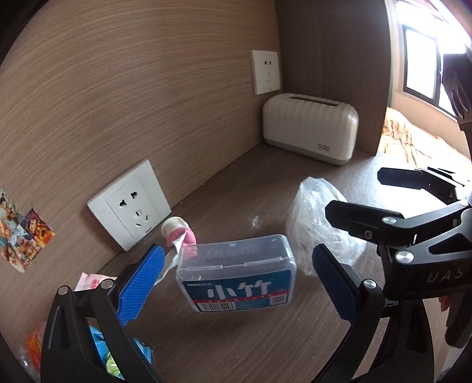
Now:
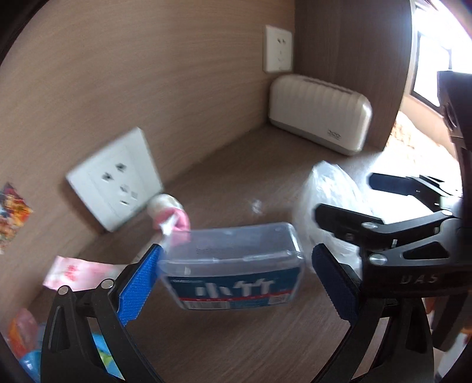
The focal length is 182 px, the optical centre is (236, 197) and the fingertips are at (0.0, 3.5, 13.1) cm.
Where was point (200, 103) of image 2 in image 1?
[198, 132]
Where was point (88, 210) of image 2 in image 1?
[107, 232]
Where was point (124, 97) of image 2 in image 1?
[132, 134]
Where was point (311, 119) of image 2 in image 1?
[301, 135]
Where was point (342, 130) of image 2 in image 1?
[330, 142]
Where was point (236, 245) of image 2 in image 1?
[238, 254]
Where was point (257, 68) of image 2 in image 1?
[249, 92]
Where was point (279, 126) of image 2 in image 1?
[273, 145]
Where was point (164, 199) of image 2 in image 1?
[174, 221]
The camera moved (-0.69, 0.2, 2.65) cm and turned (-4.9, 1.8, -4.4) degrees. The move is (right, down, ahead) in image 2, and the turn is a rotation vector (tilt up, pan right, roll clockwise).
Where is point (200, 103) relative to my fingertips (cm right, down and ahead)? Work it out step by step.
In image 1: (198, 132)
Lens distortion: too large to triangulate
Estimated depth ≈ 19.1 cm
Right of the camera ≈ -4.3 cm
Down from the camera ≈ -11.0 cm
From the fingertips = (right, down, depth) - fingertips = (-4.3, -11.0, 19.1) - (0.0, 3.5, 13.1) = (-4.3, -14.5, 6.0) cm
Is that point where the fingertips would close? no
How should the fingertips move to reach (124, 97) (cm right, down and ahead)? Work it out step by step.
In image 1: (132, 134)
Lens distortion: too large to triangulate
Estimated depth ≈ 12.2 cm
Right of the camera ≈ -10.0 cm
Down from the camera ≈ -8.9 cm
From the fingertips = (right, down, depth) - fingertips = (-10.0, -8.9, 12.2) - (0.0, 3.5, 13.1) = (-10.0, -12.4, -0.9) cm
Is that point where the fingertips would close? no
